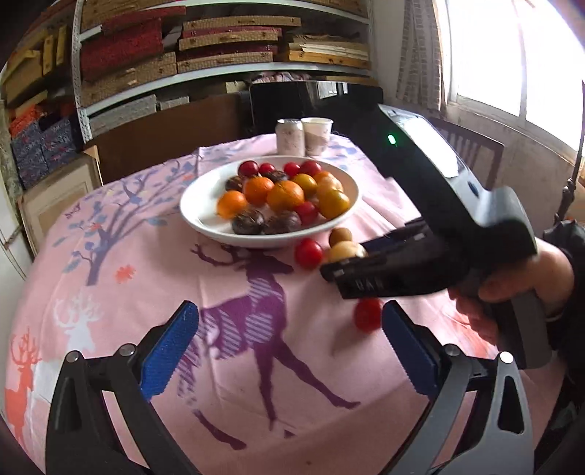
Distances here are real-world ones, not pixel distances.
### Length of the straight line joining the spot at pixel 212,176 and the spot at pixel 348,402? Use a full sentence.
The 3D distance between the spot at pixel 212,176 and the spot at pixel 348,402 comes to 375 millimetres.

### Which is nearer in depth, the spot at pixel 225,109 or the spot at pixel 348,402? Use a full sentence.
For the spot at pixel 225,109 versus the spot at pixel 348,402, closer to the camera is the spot at pixel 348,402.

### What is the depth value of the spot at pixel 156,180? Use a full sentence.
From where the picture was taken, the spot at pixel 156,180 is about 452 millimetres away.

### When you look at this picture and think about how far things are from the camera, which would you say is nearer, the spot at pixel 212,176 or the spot at pixel 407,68? Use a full sentence.
Of the two, the spot at pixel 212,176 and the spot at pixel 407,68, the one nearest the camera is the spot at pixel 212,176.

### closer to camera: the spot at pixel 242,121 or the spot at pixel 370,207? Use a full sentence.
Between the spot at pixel 242,121 and the spot at pixel 370,207, the one more in the foreground is the spot at pixel 370,207.

### dist the spot at pixel 225,109 to the spot at pixel 156,180? Use a full sentence.
The Euclidean distance from the spot at pixel 225,109 to the spot at pixel 156,180 measures 799 millimetres.

